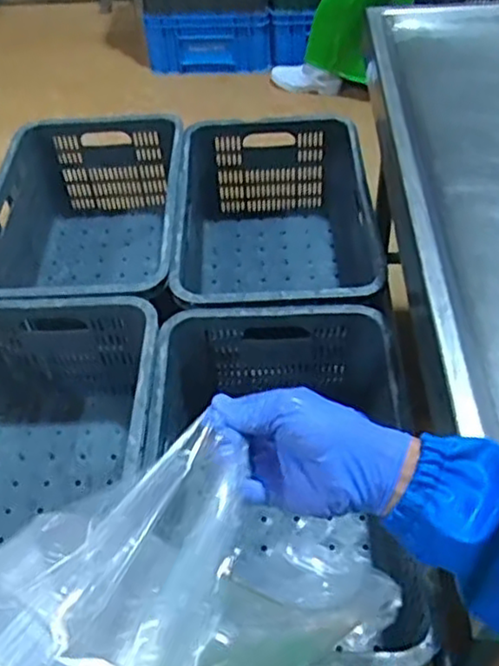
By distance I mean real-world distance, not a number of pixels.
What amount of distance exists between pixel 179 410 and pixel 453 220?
1.703 feet

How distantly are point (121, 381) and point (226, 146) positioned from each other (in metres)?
0.59

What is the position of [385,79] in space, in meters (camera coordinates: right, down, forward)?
(0.239, -0.445, 1.175)

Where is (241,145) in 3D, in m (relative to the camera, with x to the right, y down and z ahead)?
(-0.017, -0.416, 1.493)

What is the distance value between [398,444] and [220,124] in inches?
44.64

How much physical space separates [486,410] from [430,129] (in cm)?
53.1

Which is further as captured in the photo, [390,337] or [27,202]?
[27,202]

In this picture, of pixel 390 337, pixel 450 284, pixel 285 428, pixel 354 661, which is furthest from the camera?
pixel 390 337

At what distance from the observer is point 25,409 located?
1.27m

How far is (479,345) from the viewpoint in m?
0.80

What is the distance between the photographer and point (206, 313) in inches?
43.44

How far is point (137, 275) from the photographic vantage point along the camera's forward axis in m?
1.51

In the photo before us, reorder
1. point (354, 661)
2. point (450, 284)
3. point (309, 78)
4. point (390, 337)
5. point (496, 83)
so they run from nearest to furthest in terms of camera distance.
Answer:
point (354, 661) → point (450, 284) → point (390, 337) → point (496, 83) → point (309, 78)

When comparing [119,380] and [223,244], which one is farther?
[223,244]

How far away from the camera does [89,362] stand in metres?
1.21

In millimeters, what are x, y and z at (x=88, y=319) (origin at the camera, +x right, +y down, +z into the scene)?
(-262, -23, 1116)

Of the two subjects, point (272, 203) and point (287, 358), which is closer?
point (287, 358)

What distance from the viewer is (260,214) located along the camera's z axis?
1637mm

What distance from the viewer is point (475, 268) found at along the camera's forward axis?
2.861 ft

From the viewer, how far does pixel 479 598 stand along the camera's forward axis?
447 millimetres

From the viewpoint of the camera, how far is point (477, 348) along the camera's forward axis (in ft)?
2.60

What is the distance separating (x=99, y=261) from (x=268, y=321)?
1.947 feet

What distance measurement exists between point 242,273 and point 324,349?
0.42 meters
